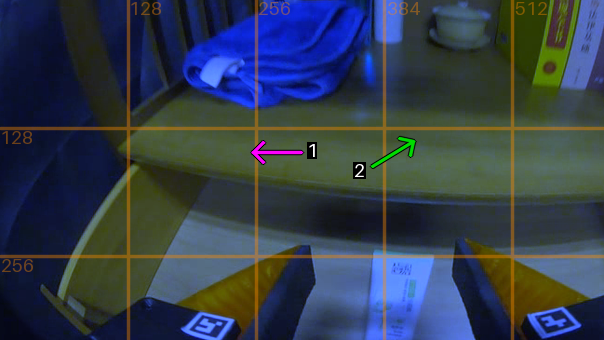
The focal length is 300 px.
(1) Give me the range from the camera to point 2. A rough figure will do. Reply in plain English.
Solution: It's about 229 mm away.
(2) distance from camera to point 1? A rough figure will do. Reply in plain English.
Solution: Looks like 247 mm.
